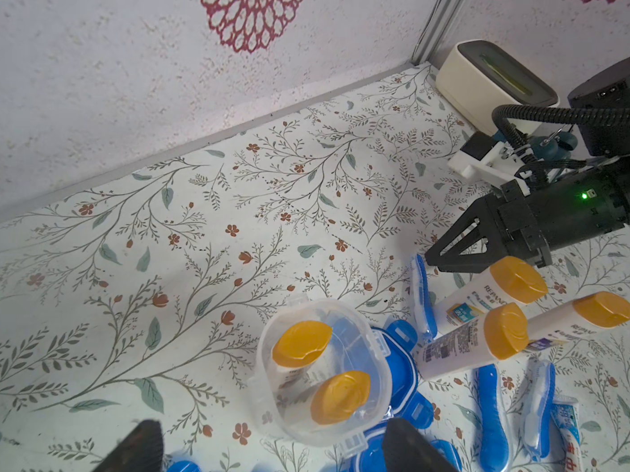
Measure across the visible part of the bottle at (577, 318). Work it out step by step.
Real size ~ 3.8 cm
Edges: (572, 300), (584, 338)
Size in pixels = sqrt((584 - 572)**2 + (338 - 300)**2) = 40 px
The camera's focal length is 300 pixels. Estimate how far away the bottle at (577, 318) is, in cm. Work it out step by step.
Depth = focal length * real size / size in pixels = 300 * 3.8 / 40 = 28.5 cm
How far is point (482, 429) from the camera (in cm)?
30.5
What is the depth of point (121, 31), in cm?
29.7
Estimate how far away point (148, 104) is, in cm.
36.4
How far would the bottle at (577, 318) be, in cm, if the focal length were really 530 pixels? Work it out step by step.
Depth = focal length * real size / size in pixels = 530 * 3.8 / 40 = 50.4 cm
